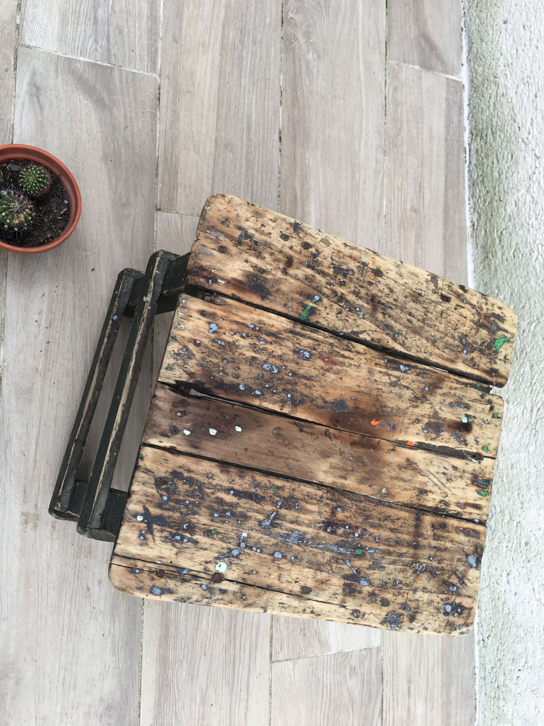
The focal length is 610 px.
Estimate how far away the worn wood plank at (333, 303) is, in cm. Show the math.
Edges: (195, 234), (513, 347)
Physical size: about 33.6 cm
Size in pixels = sqrt((513 - 195)^2 + (347 - 234)^2) = 337 px
Depth = focal length * physical size / size in pixels = 610 * 33.6 / 337 = 60.8 cm
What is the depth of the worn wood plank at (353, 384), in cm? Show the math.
Edges: (170, 332), (501, 425)
Physical size: about 33.5 cm
Size in pixels = sqrt((501 - 170)^2 + (425 - 332)^2) = 344 px
Depth = focal length * physical size / size in pixels = 610 * 33.5 / 344 = 59.4 cm
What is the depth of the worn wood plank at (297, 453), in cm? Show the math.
Edges: (150, 413), (491, 490)
Physical size: about 33.6 cm
Size in pixels = sqrt((491 - 150)^2 + (490 - 413)^2) = 350 px
Depth = focal length * physical size / size in pixels = 610 * 33.6 / 350 = 58.6 cm
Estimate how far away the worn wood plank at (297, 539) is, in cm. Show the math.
Edges: (123, 515), (475, 597)
Physical size: about 34.0 cm
Size in pixels = sqrt((475 - 123)^2 + (597 - 515)^2) = 361 px
Depth = focal length * physical size / size in pixels = 610 * 34.0 / 361 = 57.5 cm
